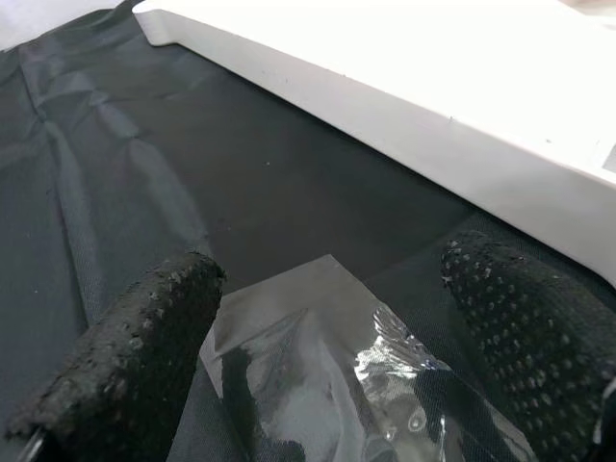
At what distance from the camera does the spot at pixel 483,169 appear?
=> I'd say 13.3 cm.
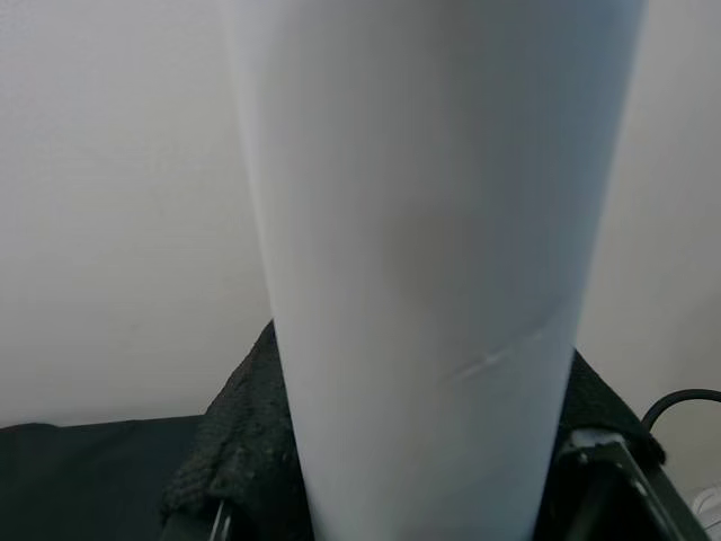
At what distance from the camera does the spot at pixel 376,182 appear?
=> I'd say 5.0 cm.
